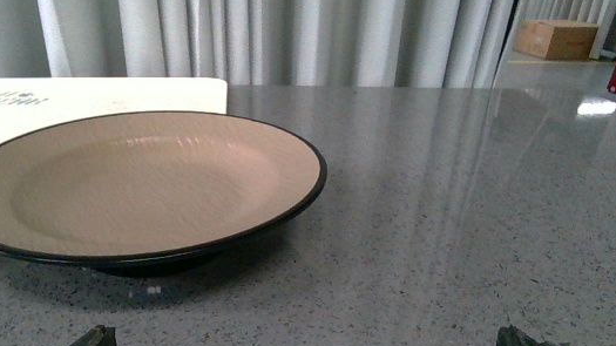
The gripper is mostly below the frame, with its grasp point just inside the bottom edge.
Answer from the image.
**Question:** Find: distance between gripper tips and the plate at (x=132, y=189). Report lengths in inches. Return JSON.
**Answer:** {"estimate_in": 9.8}

